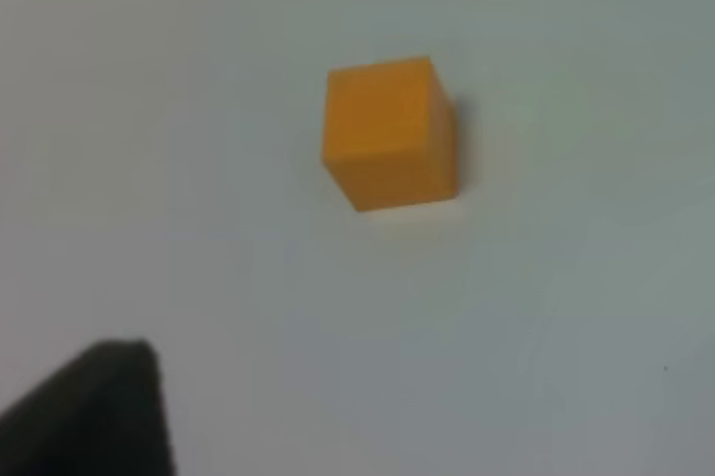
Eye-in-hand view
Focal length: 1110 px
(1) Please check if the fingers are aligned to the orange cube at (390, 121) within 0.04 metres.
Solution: No
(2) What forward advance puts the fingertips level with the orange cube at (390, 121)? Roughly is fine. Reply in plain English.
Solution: Moving straight along its axis, the tool tip reaches the level of the orange cube at (390, 121) after 0.22 metres.
